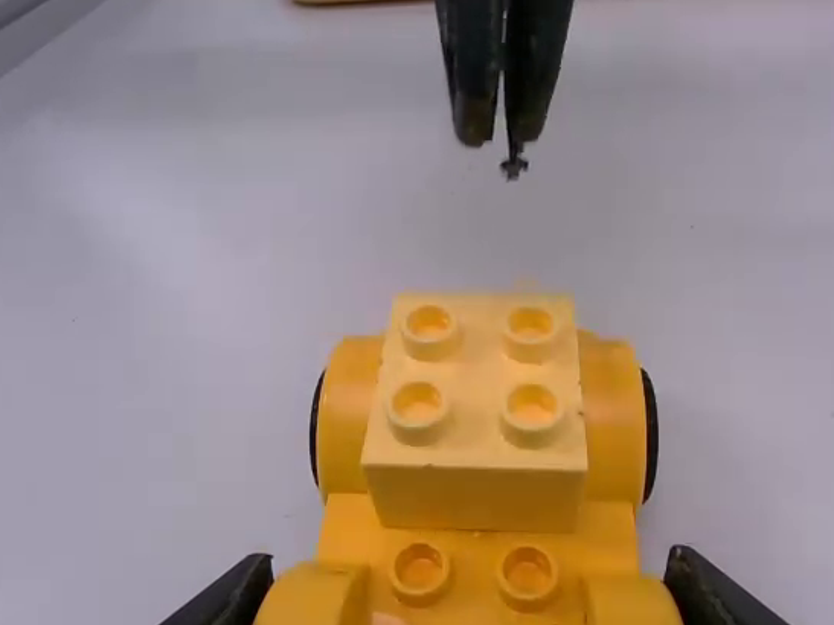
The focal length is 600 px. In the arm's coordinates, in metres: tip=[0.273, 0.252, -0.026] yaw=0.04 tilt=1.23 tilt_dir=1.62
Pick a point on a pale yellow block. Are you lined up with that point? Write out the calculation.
Pale yellow block: at (473, 488)
Where the gripper would land if lowered straight down: (471, 586)
Offset right in the picture ≈ 0.001 m
Offset up in the picture ≈ 0.006 m
Picture right, in the arm's axes = (cos(yaw), sin(yaw)) = (cos(0.04), sin(0.04)) = (0.999, 0.040)
Picture up, in the arm's axes = (-sin(yaw), cos(yaw)) = (-0.040, 0.999)
Move = offset right × picture right + offset up × picture up = 0.001 × (0.999, 0.040) + 0.006 × (-0.040, 0.999) = (0.001, 0.006) m
Goal = tip + move = (0.273, 0.252) + (0.001, 0.006) = (0.274, 0.258) m
Distance to move = √(0.001² + 0.006²) = 0.006 m
Lined up (within 0.02 m)? 0.006 < 0.02, so yes
